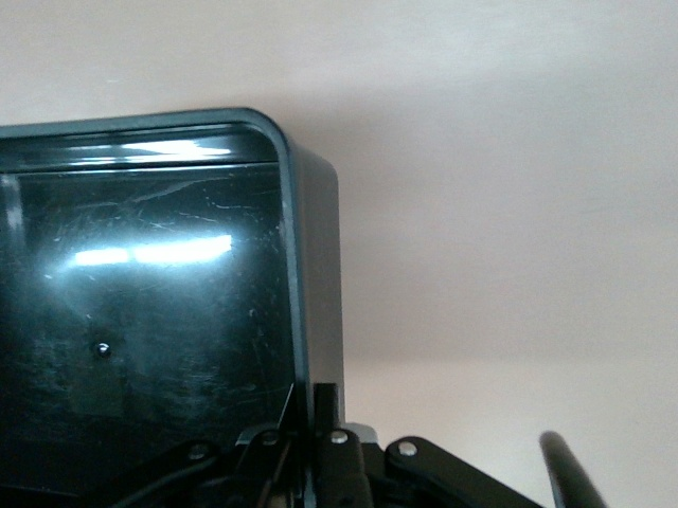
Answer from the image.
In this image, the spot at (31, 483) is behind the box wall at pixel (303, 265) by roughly one hundred eighteen millimetres.
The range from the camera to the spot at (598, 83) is three hundred fourteen millimetres.
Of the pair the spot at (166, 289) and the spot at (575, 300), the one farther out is the spot at (575, 300).
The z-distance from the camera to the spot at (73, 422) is two hundred twenty-six millimetres.
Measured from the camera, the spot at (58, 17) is three hundred thirty millimetres away.
